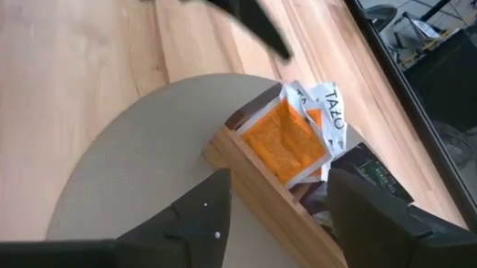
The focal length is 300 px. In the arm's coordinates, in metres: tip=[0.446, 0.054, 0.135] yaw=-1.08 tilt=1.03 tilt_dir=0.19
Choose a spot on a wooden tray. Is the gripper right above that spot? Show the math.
Wooden tray: pixel (250, 172)
Spot straight below the gripper: (182, 255)
Gap right in the picture: about 0.039 m
Gap up in the picture: about 0.062 m
Picture right, in the arm's axes = (cos(yaw), sin(yaw)) = (cos(-1.08), sin(-1.08)) = (0.471, -0.882)
Picture up, in the arm's axes = (-sin(yaw), cos(yaw)) = (0.882, 0.471)
Move = gap right * picture right + gap up * picture up = 0.039 * (0.471, -0.882) + 0.062 * (0.882, 0.471) = (0.073, -0.005) m
Target = tip + move = (0.446, 0.054) + (0.073, -0.005) = (0.519, 0.049) m
Length of the move = sqrt(0.073^2 + (-0.005)^2) = 0.073 m
Lined up (within 0.02 m)? 0.073 >= 0.02, so no
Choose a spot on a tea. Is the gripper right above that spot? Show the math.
Tea: pixel (285, 142)
Spot straight below the gripper: (182, 255)
Gap right in the picture: about 0.057 m
Gap up in the picture: about 0.079 m
Picture right, in the arm's axes = (cos(yaw), sin(yaw)) = (cos(-1.08), sin(-1.08)) = (0.471, -0.882)
Picture up, in the arm's axes = (-sin(yaw), cos(yaw)) = (0.882, 0.471)
Move = gap right * picture right + gap up * picture up = 0.057 * (0.471, -0.882) + 0.079 * (0.882, 0.471) = (0.097, -0.013) m
Target = tip + move = (0.446, 0.054) + (0.097, -0.013) = (0.543, 0.041) m
Length of the move = sqrt(0.097^2 + (-0.013)^2) = 0.098 m
Lined up (within 0.02 m)? 0.098 >= 0.02, so no
